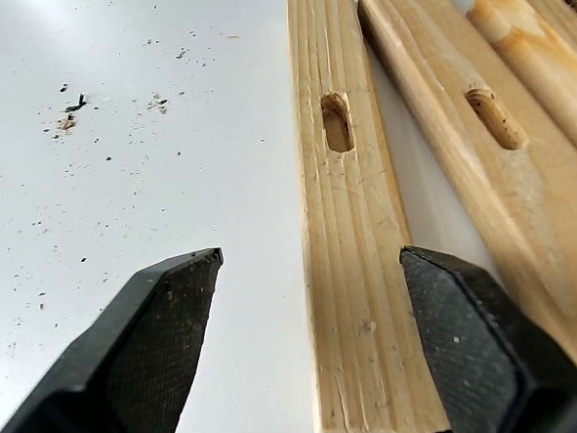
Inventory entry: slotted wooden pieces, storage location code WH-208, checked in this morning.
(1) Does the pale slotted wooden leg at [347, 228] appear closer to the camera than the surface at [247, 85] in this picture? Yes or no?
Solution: Yes
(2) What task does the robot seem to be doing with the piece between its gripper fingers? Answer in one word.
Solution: Grasping
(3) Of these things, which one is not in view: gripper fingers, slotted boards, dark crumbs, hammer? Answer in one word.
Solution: Hammer
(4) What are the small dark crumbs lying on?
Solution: The dark crumbs are lying on the pale, smooth surface.
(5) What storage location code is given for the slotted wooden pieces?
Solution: WH-208
